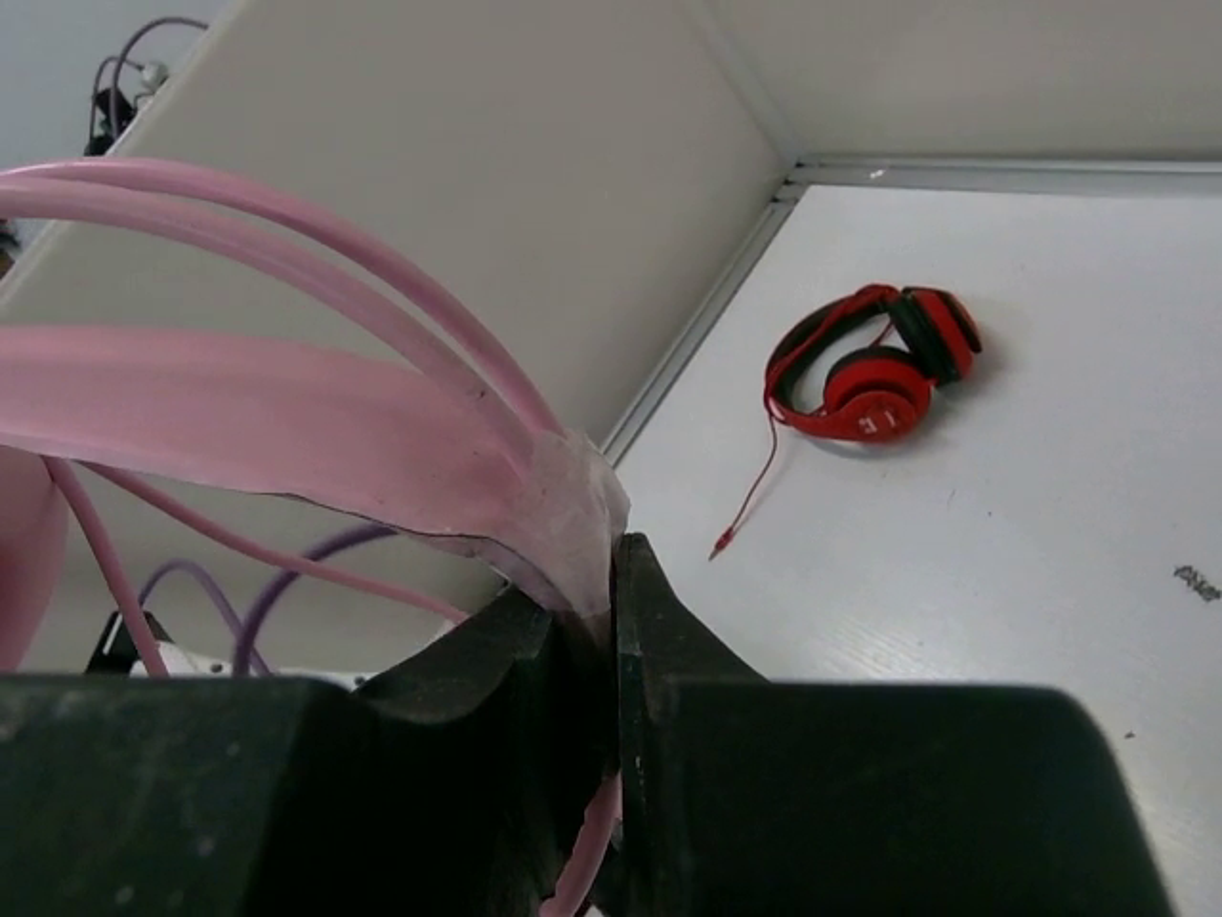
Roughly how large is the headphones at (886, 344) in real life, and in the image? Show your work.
True span ≈ 16.7 cm
Edge pixels: (800, 431), (940, 291)
Apparent span = √((940 − 800)² + (431 − 291)²) = 198 px
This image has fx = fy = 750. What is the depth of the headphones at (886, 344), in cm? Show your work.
Distance from the camera = focal length × true span ÷ apparent span = 750 × 16.7 ÷ 198 = 63.3 cm
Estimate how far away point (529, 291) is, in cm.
84.3
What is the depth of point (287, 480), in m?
0.097
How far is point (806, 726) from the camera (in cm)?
3.3
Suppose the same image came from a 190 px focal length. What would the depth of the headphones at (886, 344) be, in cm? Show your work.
Distance from the camera = focal length × true span ÷ apparent span = 190 × 16.7 ÷ 198 = 16.0 cm
